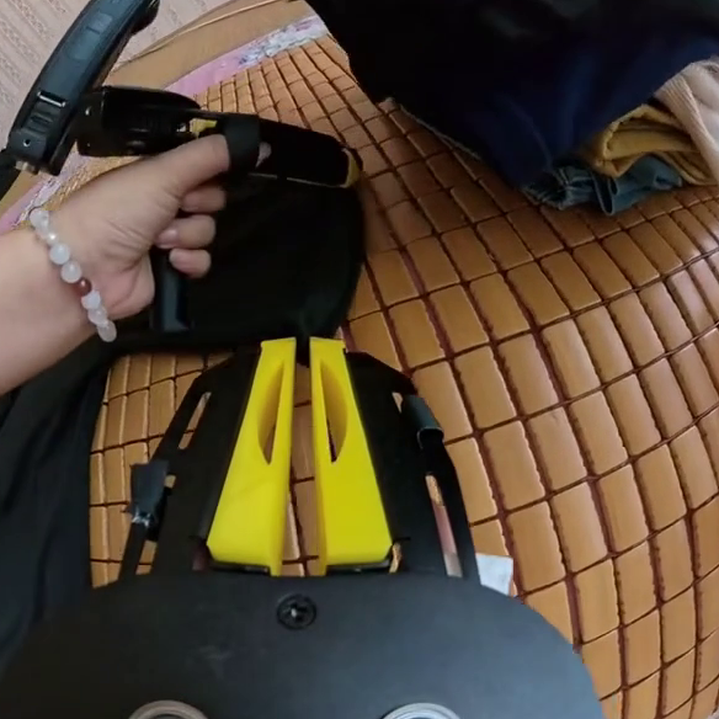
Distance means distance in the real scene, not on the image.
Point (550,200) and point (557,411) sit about 13 cm from each other.
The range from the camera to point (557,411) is 16 cm.
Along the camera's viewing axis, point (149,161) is 12 cm out.
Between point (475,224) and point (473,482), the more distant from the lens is point (475,224).
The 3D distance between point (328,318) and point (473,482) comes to 11 cm.
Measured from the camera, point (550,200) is 19 cm away.
